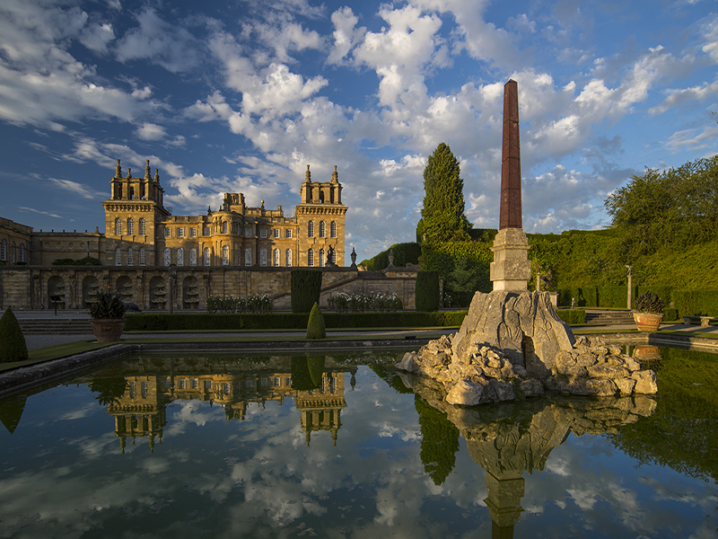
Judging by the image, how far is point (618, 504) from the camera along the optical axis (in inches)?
166

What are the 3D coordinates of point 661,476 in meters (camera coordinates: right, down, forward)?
(3.92, 2.69, 4.78)

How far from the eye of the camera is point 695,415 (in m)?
6.94

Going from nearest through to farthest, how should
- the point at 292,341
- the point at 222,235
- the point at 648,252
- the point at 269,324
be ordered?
the point at 292,341
the point at 269,324
the point at 648,252
the point at 222,235

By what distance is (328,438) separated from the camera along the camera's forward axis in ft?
19.6

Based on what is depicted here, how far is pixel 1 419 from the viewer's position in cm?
659

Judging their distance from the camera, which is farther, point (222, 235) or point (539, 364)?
point (222, 235)

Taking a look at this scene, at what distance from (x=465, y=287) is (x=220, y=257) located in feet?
103

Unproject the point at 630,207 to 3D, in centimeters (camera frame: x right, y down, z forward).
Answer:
(2227, -504, 3019)

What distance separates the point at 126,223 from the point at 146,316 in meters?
36.1

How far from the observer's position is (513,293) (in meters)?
9.80

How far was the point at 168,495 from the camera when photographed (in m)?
4.24

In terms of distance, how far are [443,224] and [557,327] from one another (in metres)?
27.1

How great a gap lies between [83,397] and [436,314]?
16.4 meters

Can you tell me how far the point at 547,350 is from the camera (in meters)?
9.28

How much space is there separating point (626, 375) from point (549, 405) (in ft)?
7.77

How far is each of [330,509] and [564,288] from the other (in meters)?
36.1

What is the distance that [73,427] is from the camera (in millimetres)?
6254

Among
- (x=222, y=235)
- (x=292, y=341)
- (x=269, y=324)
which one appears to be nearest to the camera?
(x=292, y=341)

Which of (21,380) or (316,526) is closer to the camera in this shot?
(316,526)

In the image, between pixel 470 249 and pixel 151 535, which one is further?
pixel 470 249

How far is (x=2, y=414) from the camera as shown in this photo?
22.5ft

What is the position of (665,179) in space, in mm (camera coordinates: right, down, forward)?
(24227, -7130, 29094)
